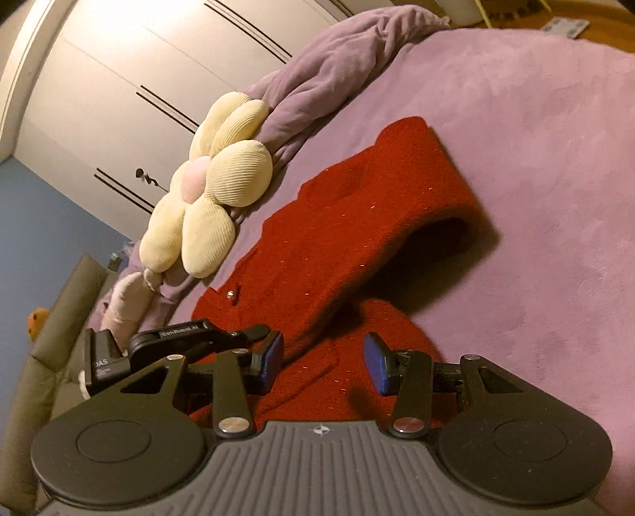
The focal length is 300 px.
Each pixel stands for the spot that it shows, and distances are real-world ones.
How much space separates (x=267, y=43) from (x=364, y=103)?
5.371ft

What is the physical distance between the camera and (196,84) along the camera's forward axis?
1607 millimetres

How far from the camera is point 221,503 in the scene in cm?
3.5

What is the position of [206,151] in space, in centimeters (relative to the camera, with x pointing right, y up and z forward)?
(-31.4, 32.0, 71.7)

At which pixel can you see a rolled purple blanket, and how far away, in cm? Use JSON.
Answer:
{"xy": [337, 72], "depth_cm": 48.1}

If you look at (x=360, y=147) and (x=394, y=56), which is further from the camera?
(x=394, y=56)

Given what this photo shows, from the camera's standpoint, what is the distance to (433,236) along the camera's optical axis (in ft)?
0.628

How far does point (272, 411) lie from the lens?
0.219 meters

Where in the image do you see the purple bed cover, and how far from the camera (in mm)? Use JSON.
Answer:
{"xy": [555, 159], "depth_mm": 145}

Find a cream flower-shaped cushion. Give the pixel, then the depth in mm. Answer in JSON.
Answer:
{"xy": [210, 206], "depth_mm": 632}

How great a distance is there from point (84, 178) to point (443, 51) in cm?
267.2

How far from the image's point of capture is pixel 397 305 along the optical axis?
0.659ft

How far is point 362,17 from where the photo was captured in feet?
1.514

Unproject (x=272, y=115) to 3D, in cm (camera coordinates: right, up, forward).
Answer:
(-10.8, 33.1, 57.5)

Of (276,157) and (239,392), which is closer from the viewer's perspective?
(239,392)

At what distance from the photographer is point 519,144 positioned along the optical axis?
0.176 metres

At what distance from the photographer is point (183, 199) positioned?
714 mm

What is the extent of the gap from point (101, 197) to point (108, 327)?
6.215ft

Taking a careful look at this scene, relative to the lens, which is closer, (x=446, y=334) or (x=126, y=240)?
(x=446, y=334)

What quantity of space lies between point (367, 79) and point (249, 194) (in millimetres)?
341
